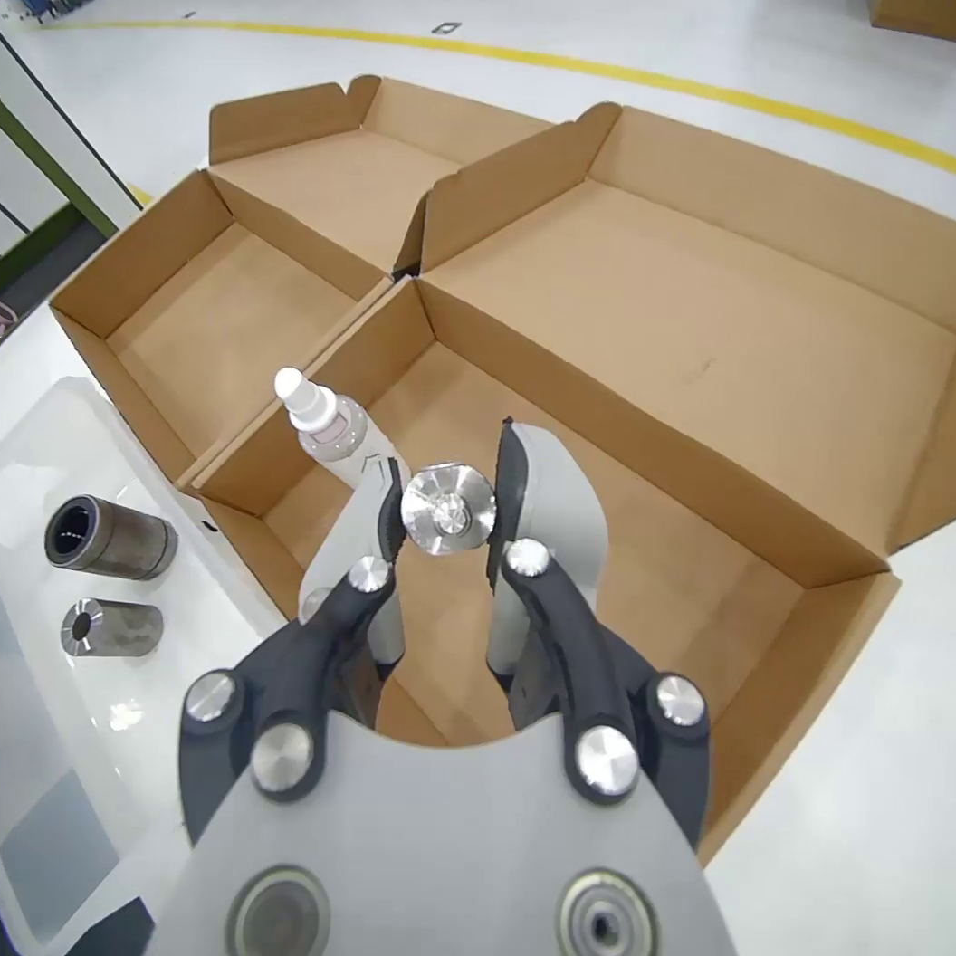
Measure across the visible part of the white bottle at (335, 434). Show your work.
Physical size ≈ 3.7 cm
Edge pixels: (313, 457), (362, 408)
Apparent size = √((362 - 313)² + (457 - 408)²) = 69 px
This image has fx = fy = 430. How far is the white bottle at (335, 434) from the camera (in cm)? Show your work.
Depth = focal length · physical size / apparent size = 430 · 3.7 / 69 = 23.1 cm
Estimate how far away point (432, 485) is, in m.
0.11
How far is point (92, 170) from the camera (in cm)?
135.3
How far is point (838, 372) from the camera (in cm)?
23.8
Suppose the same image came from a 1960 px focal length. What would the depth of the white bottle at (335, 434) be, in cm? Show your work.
Depth = focal length · physical size / apparent size = 1960 · 3.7 / 69 = 105.1 cm
